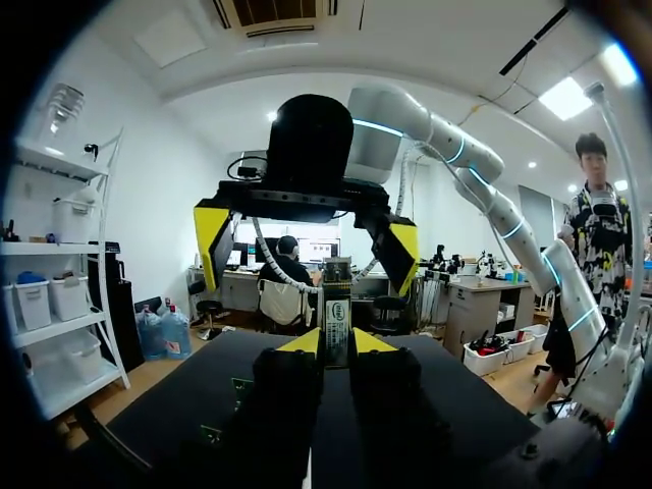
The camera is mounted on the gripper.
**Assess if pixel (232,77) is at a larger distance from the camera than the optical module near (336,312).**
Yes.

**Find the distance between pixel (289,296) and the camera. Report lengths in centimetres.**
About 184cm.

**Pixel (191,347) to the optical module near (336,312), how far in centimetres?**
About 217cm.

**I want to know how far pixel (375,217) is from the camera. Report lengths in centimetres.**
About 15cm.

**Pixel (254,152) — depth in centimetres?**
About 299cm.

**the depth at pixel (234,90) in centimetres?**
About 145cm.

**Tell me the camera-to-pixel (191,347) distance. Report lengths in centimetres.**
About 153cm.

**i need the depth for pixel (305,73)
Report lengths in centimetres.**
About 136cm.

